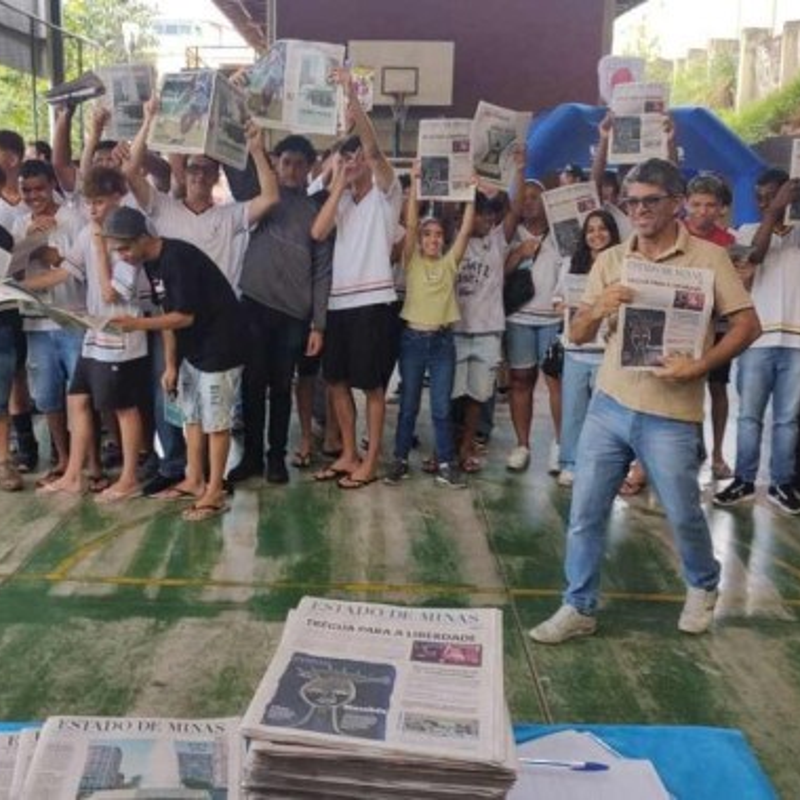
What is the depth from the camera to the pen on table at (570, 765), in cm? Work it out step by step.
Edge pixels: (519, 762), (610, 767)
Physical size across the line of sight ≈ 18.2 cm
Size in pixels = √((610 − 519)² + (767 − 762)²) = 91 px
Focal length ≈ 960 px
Depth = focal length × physical size / size in pixels = 960 × 18.2 / 91 = 192.0 cm
